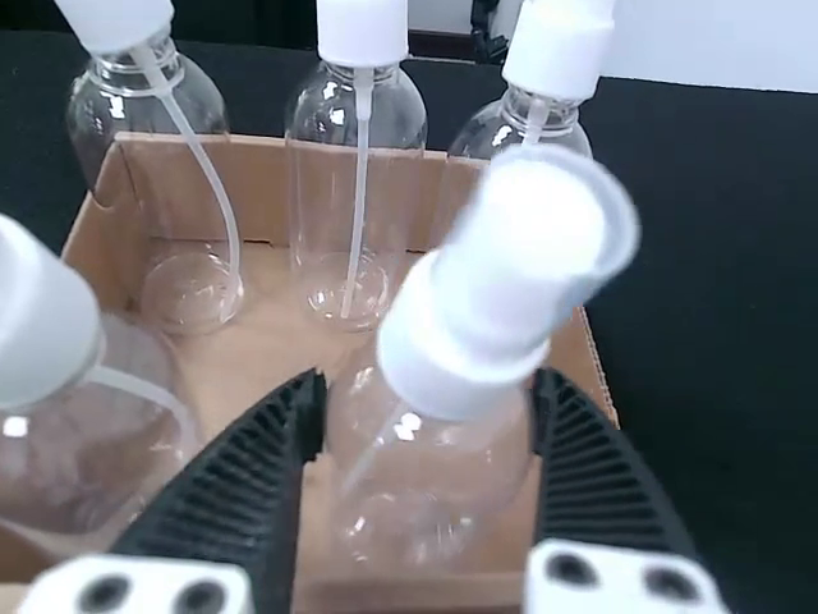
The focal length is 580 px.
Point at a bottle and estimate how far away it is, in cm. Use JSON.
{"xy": [355, 118], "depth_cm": 16.3}
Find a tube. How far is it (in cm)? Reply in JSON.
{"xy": [143, 56], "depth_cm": 14.4}
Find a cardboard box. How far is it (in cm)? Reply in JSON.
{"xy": [234, 365], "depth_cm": 21.9}
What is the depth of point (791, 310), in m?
0.26
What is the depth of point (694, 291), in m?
0.26
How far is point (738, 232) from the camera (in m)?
0.28
